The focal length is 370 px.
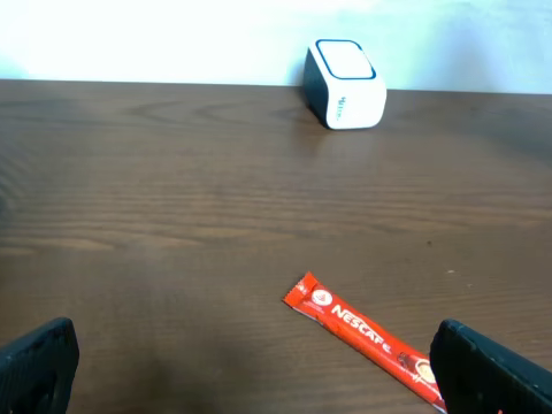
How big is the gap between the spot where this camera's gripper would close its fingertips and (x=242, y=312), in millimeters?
188

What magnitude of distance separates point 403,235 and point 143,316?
0.25 meters

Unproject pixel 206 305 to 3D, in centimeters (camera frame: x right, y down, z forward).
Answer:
(-5.2, 7.3, 27.6)

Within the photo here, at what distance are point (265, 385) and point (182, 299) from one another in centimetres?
8.7

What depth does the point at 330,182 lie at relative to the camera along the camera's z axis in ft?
1.39

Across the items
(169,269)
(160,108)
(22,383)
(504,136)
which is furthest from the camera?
(504,136)

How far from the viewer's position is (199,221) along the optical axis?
34.4 cm

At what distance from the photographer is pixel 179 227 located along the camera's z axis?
335 millimetres

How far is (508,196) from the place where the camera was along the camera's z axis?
0.45 meters

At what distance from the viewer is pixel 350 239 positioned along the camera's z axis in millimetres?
356

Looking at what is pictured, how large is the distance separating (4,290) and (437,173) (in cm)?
46.2

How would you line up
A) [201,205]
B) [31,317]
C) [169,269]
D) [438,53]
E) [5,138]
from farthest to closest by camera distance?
[438,53] → [5,138] → [201,205] → [169,269] → [31,317]

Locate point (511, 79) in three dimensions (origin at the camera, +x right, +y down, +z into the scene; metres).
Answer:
(0.437, -0.237, 0.719)

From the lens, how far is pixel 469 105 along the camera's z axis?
2.170ft

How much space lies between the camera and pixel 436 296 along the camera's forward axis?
31.7cm

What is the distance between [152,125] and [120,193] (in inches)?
5.50

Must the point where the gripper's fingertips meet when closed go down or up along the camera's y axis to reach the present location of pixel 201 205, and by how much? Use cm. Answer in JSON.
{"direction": "up", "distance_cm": 3.6}

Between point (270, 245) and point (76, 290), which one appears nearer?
point (76, 290)

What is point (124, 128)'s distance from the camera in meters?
0.45

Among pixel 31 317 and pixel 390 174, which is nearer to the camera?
pixel 31 317

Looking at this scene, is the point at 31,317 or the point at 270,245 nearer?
the point at 31,317

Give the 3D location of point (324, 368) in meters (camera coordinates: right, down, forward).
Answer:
(0.033, 0.109, 0.253)

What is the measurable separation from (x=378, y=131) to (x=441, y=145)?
0.09 metres

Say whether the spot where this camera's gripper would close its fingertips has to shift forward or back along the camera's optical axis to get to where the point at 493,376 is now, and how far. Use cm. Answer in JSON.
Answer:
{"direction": "back", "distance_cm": 2.1}

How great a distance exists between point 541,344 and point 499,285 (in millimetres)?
56

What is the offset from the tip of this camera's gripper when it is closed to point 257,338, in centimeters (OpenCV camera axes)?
(-0.7, 5.9, 16.7)

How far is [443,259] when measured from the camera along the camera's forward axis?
35.3 cm
